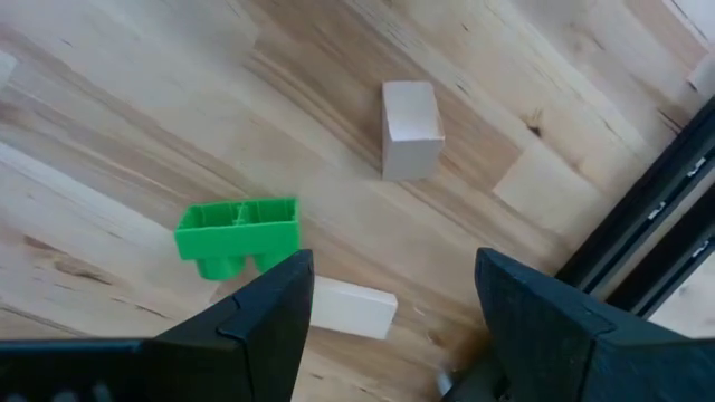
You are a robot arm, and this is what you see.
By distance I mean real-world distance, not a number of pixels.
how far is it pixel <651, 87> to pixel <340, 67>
0.206 m.
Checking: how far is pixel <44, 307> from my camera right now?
0.221 m.
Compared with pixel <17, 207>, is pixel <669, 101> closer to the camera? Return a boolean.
False
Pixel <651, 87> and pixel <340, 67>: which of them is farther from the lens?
Pixel <651, 87>.
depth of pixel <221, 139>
0.207 m.
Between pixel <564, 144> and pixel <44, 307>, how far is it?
0.347 m.
